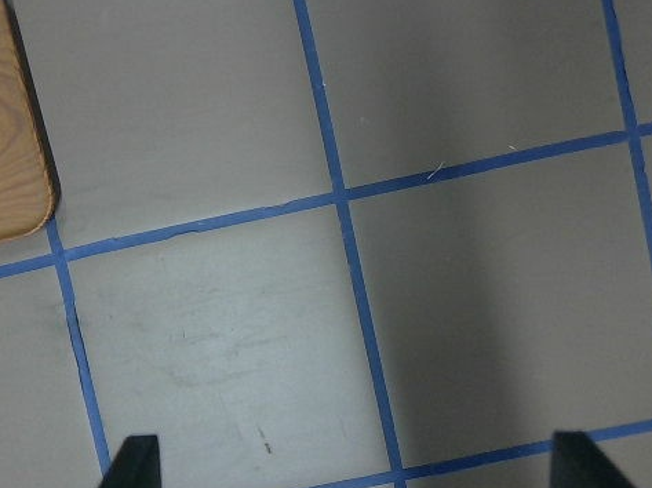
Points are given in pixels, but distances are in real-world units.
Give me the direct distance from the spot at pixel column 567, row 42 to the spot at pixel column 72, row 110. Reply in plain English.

The distance of the spot at pixel column 567, row 42 from the spot at pixel column 72, row 110 is about 40.8cm.

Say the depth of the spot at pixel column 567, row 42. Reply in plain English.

The distance from the camera to the spot at pixel column 567, row 42 is 51.6cm.

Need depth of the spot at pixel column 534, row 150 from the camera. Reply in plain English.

Judging by eye, the spot at pixel column 534, row 150 is 52.4cm from the camera.

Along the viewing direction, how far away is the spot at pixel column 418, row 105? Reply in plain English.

The depth of the spot at pixel column 418, row 105 is 52.0cm.

